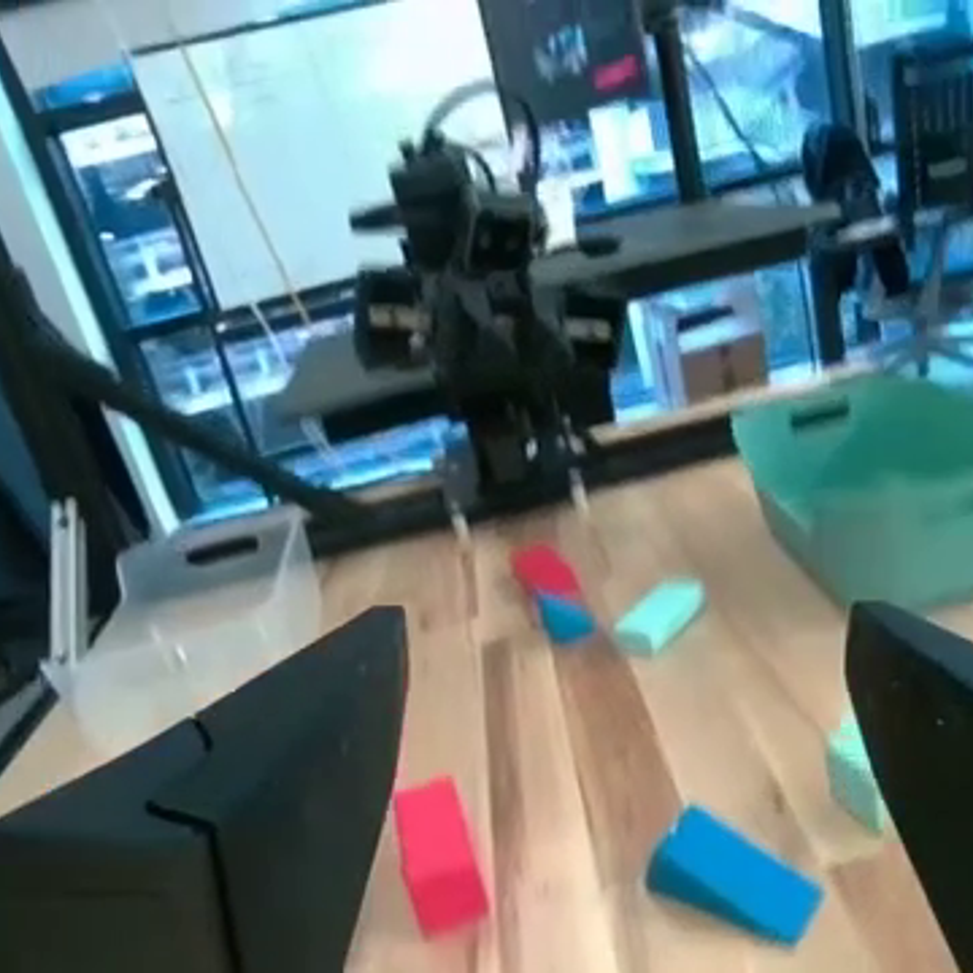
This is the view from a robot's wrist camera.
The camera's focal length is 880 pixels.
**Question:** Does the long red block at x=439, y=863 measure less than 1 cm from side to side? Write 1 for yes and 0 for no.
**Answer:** 0

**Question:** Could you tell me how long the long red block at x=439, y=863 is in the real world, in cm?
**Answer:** Measured along its longest side, the long red block at x=439, y=863 is about 6.1 cm.

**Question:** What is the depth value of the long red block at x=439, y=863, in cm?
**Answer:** The camera is separated from the long red block at x=439, y=863 by 35.6 cm.

